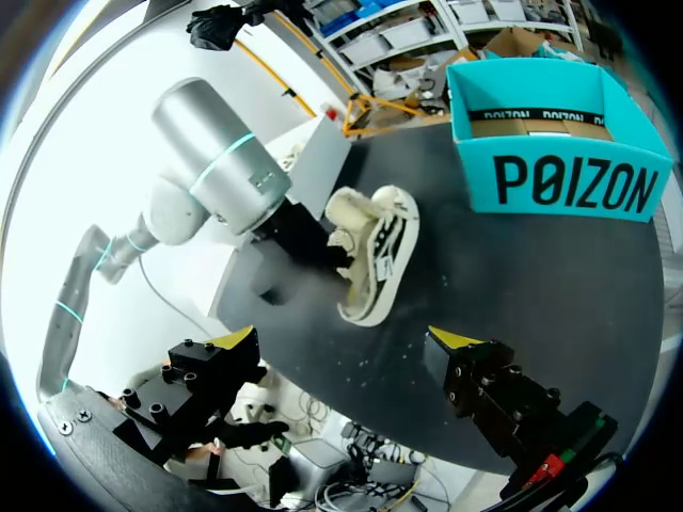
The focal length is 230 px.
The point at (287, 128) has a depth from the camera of 185.8 cm.
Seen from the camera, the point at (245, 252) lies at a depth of 76.5 cm.
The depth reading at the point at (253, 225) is 22.4 cm.
